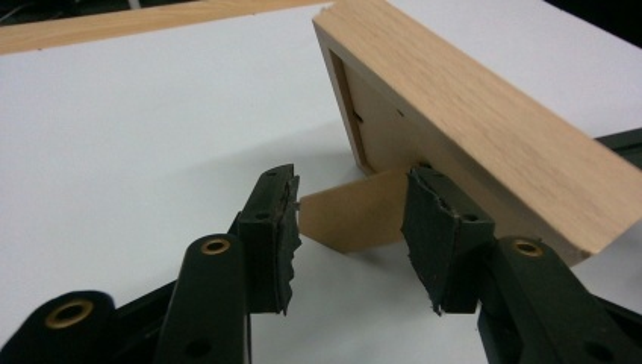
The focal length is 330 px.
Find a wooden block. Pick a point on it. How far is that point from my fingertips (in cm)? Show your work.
Where the fingertips would meet: pixel (350, 201), depth ≈ 11.2 cm
Wooden block: pixel (433, 111), depth ≈ 9.7 cm
Ahead = object depth − fingertip depth = 9.7 − 11.2 = -1.5 cm
Right of the fingertips ≈ 2.3 cm
Down from the fingertips ≈ -2.7 cm
Total distance = √(ahead² + right² + down²) = √((-1.5)² + 2.3² + (-2.7)²) = 3.9 cm
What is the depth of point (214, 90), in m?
0.267
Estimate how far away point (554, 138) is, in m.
0.089
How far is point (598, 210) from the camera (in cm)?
7.8
